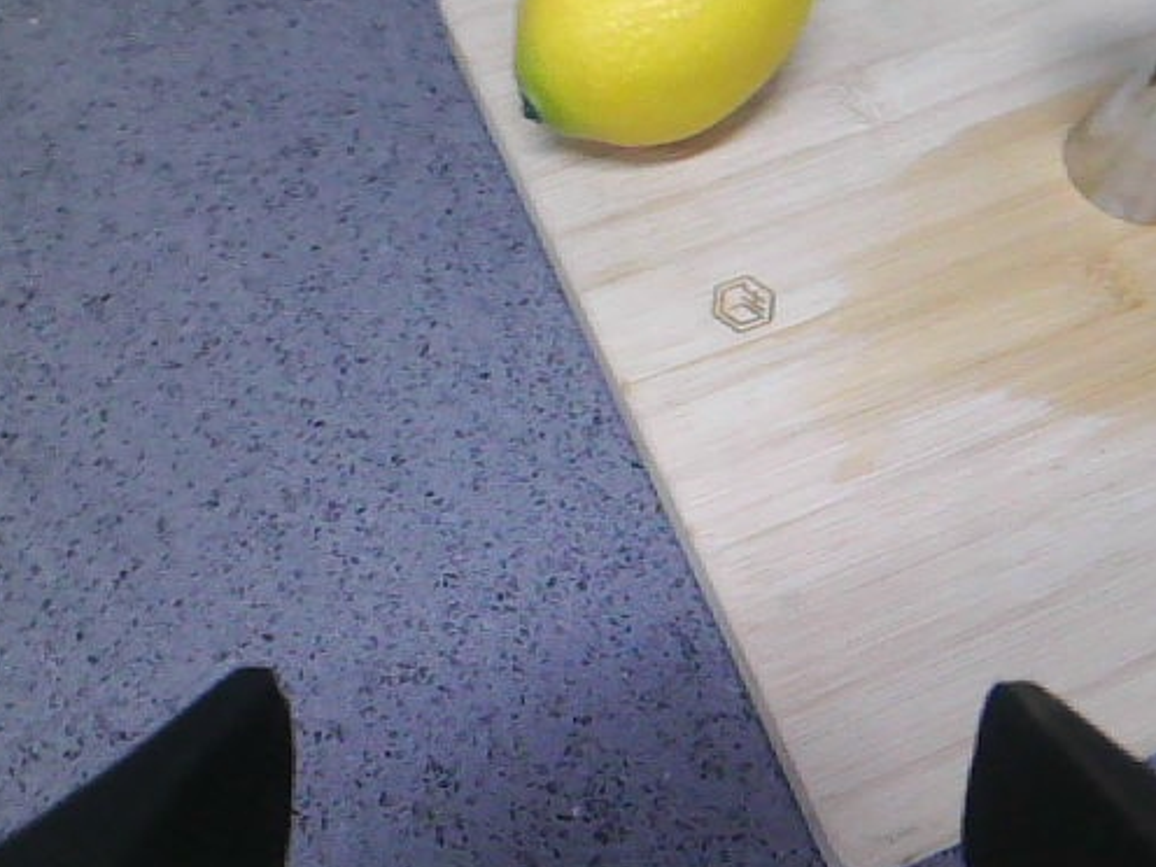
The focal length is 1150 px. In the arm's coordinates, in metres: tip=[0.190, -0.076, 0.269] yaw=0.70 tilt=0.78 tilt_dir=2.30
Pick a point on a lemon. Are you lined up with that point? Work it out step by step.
Lemon: at (656, 22)
Where the gripper would land if lowered straight down: (628, 864)
Error right in the picture ≈ 0.001 m
Error up in the picture ≈ 0.186 m
Picture right, in the arm's axes = (cos(yaw), sin(yaw)) = (cos(0.70), sin(0.70)) = (0.765, 0.644)
Picture up, in the arm's axes = (-sin(yaw), cos(yaw)) = (-0.644, 0.765)
Move = error right · picture right + error up · picture up = 0.001 · (0.765, 0.644) + 0.186 · (-0.644, 0.765) = (-0.119, 0.143) m
Target = tip + move = (0.190, -0.076) + (-0.119, 0.143) = (0.071, 0.067) m
Length of the move = √((-0.119)² + 0.143²) = 0.186 m
Lined up (within 0.02 m)? 0.186 ≥ 0.02, so no
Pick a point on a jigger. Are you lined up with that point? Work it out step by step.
Jigger: at (1143, 150)
Where the gripper would land if lowered straight down: (628, 864)
Error right in the picture ≈ 0.130 m
Error up in the picture ≈ 0.178 m
Picture right, in the arm's axes = (cos(yaw), sin(yaw)) = (cos(0.70), sin(0.70)) = (0.765, 0.644)
Picture up, in the arm's axes = (-sin(yaw), cos(yaw)) = (-0.644, 0.765)
Move = error right · picture right + error up · picture up = 0.130 · (0.765, 0.644) + 0.178 · (-0.644, 0.765) = (-0.015, 0.220) m
Target = tip + move = (0.190, -0.076) + (-0.015, 0.220) = (0.175, 0.144) m
Length of the move = √((-0.015)² + 0.220²) = 0.221 m
Lined up (within 0.02 m)? 0.221 ≥ 0.02, so no
